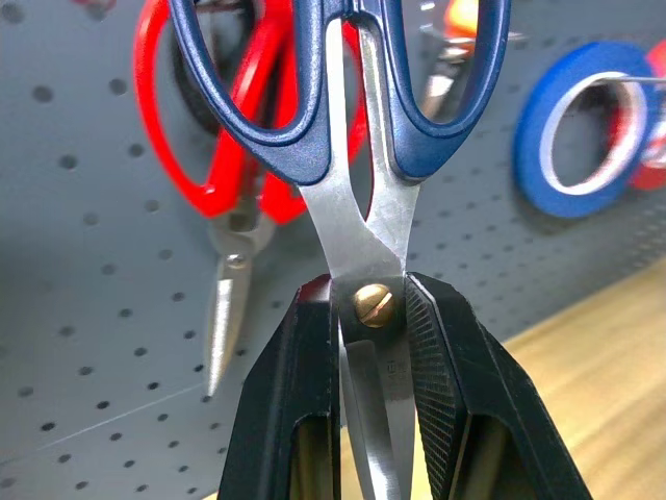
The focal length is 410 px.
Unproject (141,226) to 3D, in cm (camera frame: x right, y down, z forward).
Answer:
(-9.3, -1.2, 19.7)

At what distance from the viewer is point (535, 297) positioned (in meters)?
0.389

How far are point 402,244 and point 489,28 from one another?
0.178 ft

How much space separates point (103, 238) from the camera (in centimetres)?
19.2

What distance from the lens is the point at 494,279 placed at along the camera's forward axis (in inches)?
14.03

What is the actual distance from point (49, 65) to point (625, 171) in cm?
39.8

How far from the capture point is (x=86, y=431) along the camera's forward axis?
23.9 cm

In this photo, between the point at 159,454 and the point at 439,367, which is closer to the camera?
the point at 439,367

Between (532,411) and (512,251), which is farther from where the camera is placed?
(512,251)

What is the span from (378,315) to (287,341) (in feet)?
0.096

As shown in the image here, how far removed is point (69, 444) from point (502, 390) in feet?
0.874

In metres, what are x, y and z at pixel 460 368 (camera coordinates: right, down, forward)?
(0.021, 0.019, 0.067)

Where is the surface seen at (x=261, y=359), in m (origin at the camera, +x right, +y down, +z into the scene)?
(-0.013, 0.019, 0.072)

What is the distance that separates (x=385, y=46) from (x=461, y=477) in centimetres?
8.2

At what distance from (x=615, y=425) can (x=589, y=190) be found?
0.182 meters

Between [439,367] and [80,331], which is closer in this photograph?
[439,367]

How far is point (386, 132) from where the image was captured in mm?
87

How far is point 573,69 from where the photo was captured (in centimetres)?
27.1

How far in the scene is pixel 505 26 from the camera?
0.093 meters

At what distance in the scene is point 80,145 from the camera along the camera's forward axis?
17.2 centimetres

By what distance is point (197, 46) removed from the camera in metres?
0.078

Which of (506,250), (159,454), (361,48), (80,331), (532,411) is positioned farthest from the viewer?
(506,250)

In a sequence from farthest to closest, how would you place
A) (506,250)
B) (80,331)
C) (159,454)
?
(506,250), (159,454), (80,331)
